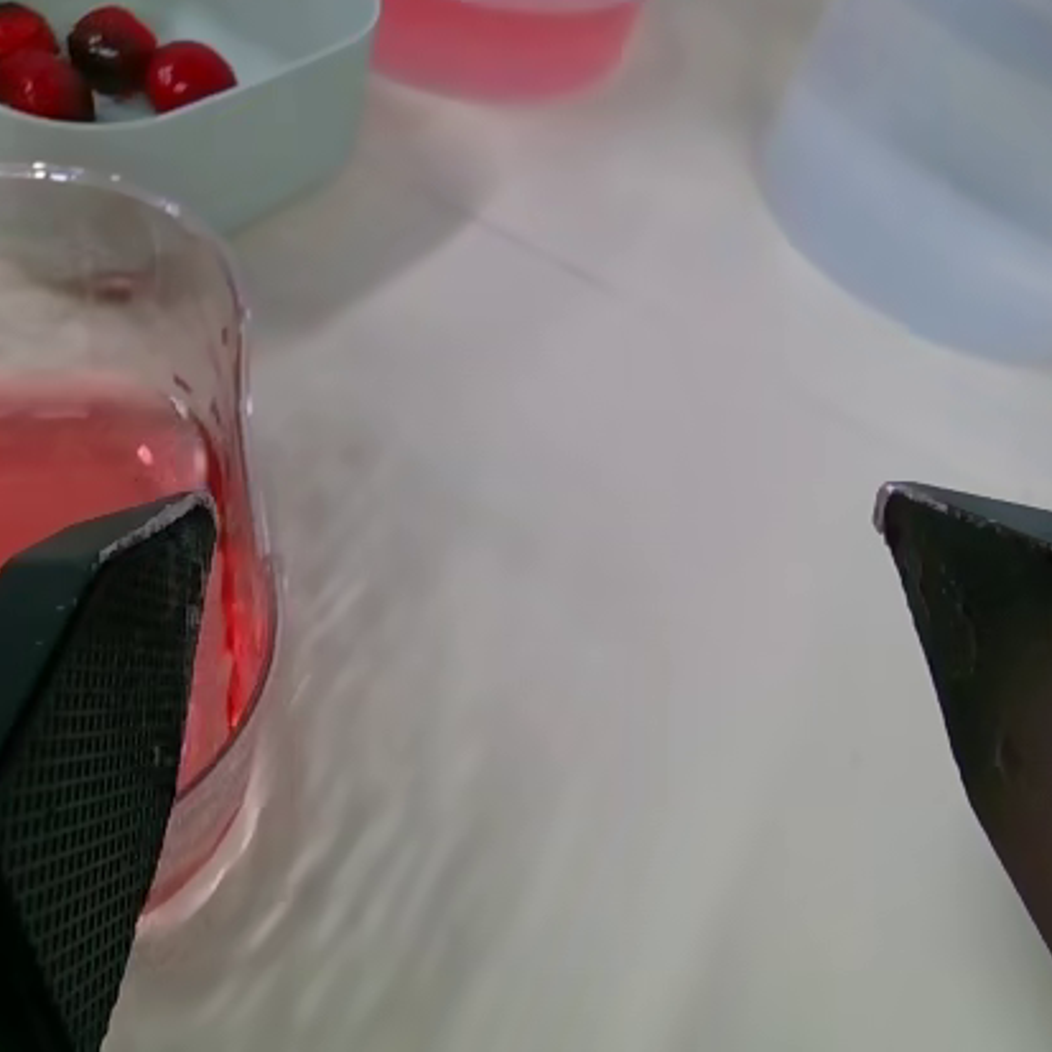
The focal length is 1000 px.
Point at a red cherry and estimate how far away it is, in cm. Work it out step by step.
Position in the image: (187, 70)
Edge pixels: (147, 86), (220, 57)
Span in the image = sqrt((220 - 147)^2 + (86 - 57)^2) = 79 px
Physical span ≈ 2.8 cm
Distance = focal length * physical span / span in the image = 1000 * 2.8 / 79 = 35.4 cm
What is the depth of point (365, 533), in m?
0.261
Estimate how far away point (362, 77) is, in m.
0.321
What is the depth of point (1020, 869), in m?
0.077
